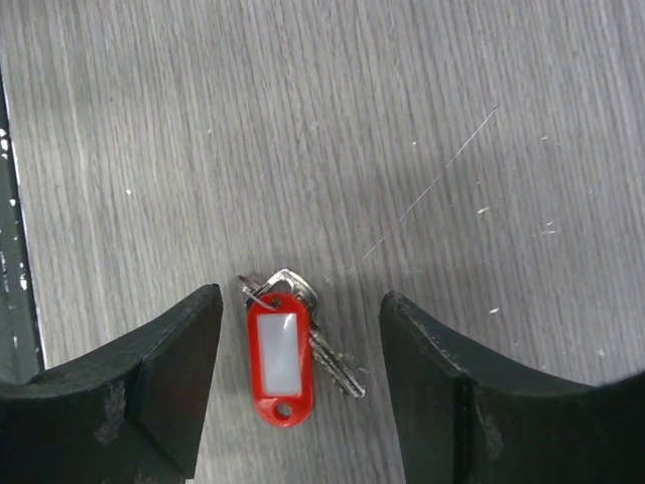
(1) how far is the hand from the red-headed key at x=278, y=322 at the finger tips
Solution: 1 cm.
